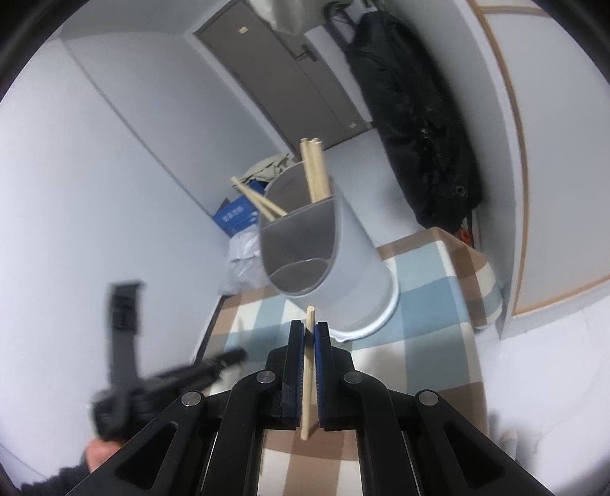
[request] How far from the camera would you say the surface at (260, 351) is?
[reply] Maybe 326 mm.
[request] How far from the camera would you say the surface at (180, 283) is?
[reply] Maybe 1060 mm.
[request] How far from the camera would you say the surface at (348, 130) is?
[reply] Maybe 2108 mm.
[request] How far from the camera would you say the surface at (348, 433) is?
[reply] Maybe 176 mm.
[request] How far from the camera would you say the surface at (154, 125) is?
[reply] Maybe 1132 mm.
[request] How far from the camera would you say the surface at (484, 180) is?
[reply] Maybe 317 mm.
